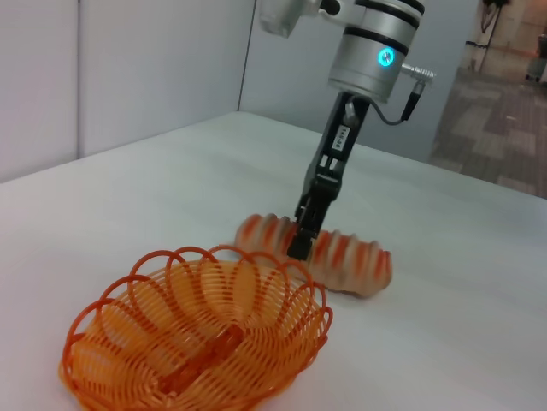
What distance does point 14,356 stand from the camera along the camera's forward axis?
1.050 feet

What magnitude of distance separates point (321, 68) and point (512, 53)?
14.915ft

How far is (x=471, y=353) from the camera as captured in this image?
1.316ft

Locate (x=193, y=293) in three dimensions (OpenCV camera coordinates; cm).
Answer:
(-5.4, 6.1, 37.6)

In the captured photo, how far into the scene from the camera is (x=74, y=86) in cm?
56.8

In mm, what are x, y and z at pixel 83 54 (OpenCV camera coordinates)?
(-197, -165, 563)

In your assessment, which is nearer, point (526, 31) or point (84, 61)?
point (84, 61)

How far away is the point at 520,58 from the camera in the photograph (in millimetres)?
4700

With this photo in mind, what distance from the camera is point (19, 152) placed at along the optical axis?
532 mm

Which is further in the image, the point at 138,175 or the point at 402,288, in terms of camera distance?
the point at 138,175

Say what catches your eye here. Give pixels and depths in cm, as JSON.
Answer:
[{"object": "basket", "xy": [314, 318], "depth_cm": 35.6}, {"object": "bread", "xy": [352, 258], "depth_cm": 43.4}]

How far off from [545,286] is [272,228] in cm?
28.6

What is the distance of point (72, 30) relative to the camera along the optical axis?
54.0 cm

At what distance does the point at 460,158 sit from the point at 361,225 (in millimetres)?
2200

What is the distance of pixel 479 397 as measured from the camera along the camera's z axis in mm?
357

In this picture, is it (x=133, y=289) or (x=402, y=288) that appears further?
(x=402, y=288)

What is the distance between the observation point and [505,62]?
4.814 m

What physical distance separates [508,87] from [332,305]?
16.176ft
